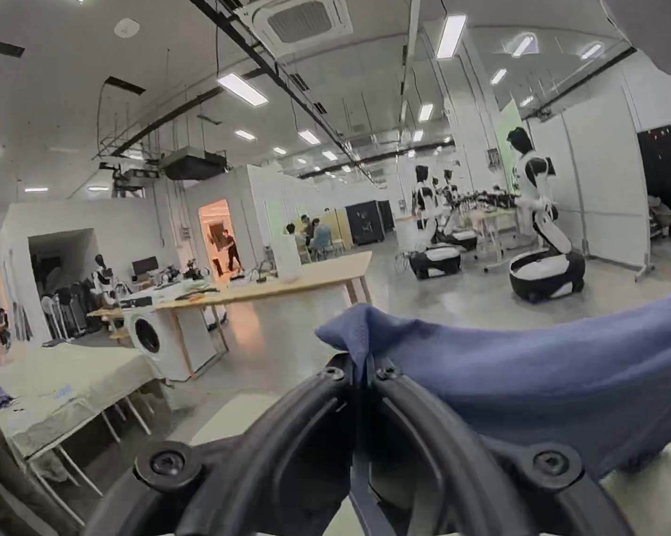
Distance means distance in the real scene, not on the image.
point-to-point distance pixel <262, 338>–pixel <268, 47> ... 3.39 m.
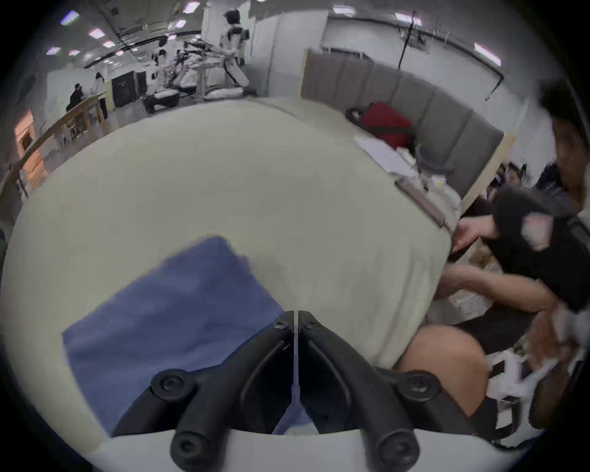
point-to-point distance pixel <287, 121>–pixel <361, 245> ... 0.51 m.
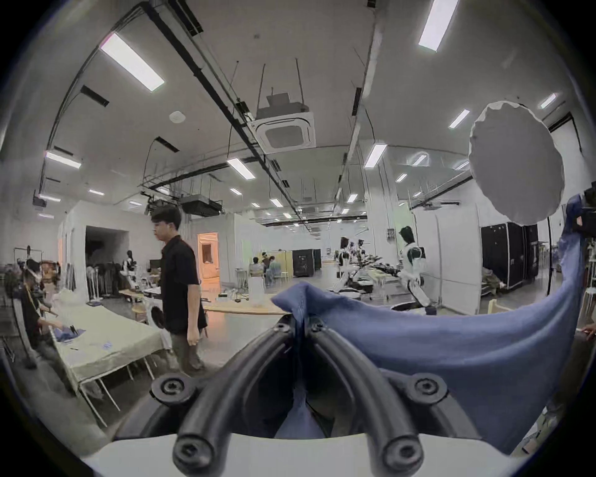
point-to-point distance pixel <194, 222>–pixel <371, 209> ... 7.38 m.
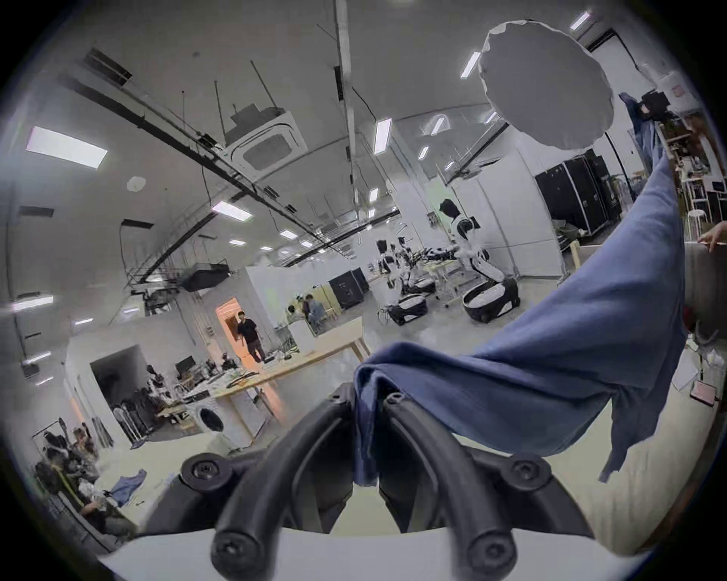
point-to-point distance pixel <518, 172>–pixel <387, 154> ... 4.34 m.
